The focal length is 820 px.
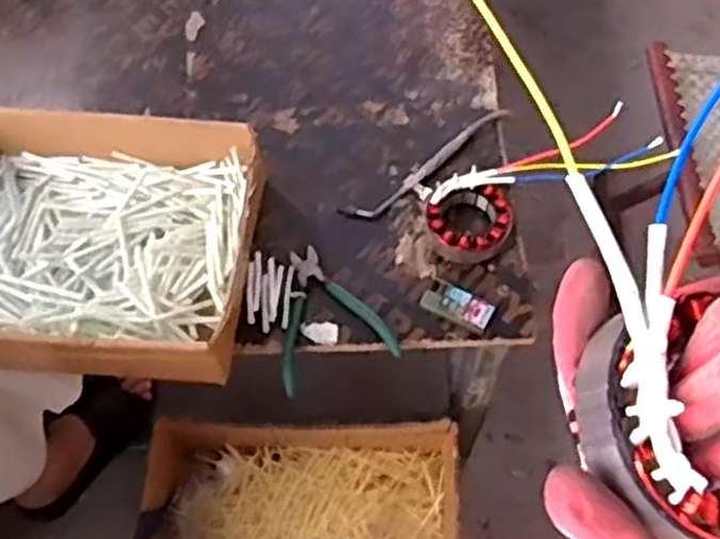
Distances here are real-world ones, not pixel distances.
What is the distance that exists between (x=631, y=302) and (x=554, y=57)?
1580 mm

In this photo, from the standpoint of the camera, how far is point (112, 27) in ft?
3.290

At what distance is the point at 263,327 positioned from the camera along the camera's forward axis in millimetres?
799

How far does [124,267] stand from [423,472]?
51.7 centimetres

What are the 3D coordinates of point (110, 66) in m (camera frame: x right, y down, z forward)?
(-0.299, -0.247, 0.981)

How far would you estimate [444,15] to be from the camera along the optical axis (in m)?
0.985

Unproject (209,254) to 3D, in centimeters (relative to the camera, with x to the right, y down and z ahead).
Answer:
(-14.5, -1.7, 80.4)

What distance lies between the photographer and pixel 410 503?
1091 mm

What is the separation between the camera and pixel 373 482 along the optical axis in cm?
109.4

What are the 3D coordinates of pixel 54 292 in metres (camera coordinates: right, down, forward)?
(-0.289, 0.019, 0.795)

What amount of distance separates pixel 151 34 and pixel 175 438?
1.648 ft

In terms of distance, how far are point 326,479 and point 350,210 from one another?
1.340 feet

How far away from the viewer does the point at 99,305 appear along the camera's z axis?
778mm

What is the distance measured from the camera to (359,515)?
1066mm

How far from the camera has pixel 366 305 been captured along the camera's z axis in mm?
806

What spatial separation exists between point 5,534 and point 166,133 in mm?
720

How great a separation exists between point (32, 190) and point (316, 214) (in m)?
0.297

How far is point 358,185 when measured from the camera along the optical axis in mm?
884
